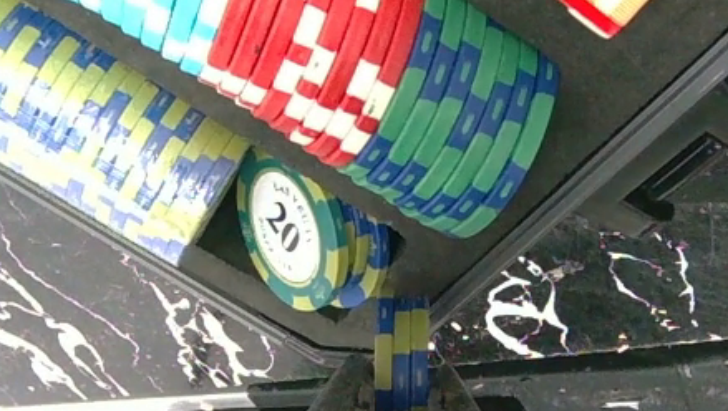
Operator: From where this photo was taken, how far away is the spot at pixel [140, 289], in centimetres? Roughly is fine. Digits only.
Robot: 29
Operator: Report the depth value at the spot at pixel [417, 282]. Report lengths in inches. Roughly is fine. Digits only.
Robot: 6
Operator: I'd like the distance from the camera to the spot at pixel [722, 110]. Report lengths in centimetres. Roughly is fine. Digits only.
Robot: 11
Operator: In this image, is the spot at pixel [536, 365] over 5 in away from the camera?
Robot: Yep
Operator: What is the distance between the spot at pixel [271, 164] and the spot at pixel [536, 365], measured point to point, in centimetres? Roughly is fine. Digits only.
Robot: 14
